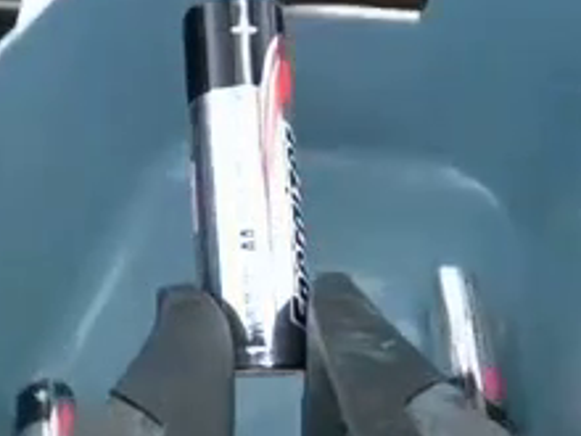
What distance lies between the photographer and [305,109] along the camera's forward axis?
0.941ft

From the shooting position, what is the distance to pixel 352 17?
26.8 cm

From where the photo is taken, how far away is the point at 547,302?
22.2 cm

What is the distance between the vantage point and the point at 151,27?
26.2cm

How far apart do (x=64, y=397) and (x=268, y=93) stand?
11.2 cm

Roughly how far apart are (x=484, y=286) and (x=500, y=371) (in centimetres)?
3.1

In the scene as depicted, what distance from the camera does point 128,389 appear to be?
76 millimetres

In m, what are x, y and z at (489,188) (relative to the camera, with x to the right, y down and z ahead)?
(0.059, -0.009, 0.279)

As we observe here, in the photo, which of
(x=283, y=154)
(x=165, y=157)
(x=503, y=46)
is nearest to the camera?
(x=283, y=154)

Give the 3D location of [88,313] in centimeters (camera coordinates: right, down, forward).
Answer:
(-5.7, 2.7, 23.7)

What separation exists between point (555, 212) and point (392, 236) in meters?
0.05

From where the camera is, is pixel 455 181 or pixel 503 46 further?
pixel 455 181

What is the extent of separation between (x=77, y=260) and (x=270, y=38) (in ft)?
0.45

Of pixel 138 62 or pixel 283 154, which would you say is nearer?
pixel 283 154

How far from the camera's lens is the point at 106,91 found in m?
0.25

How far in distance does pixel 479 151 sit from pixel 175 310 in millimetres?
197

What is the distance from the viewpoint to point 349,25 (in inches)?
10.59

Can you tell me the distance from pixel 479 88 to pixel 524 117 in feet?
0.05

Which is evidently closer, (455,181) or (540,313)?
(540,313)

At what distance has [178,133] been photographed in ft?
0.93

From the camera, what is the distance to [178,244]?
26.5 centimetres

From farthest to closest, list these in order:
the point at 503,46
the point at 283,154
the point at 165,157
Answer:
the point at 165,157 > the point at 503,46 > the point at 283,154

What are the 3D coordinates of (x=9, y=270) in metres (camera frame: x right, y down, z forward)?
(-0.069, 0.013, 0.201)
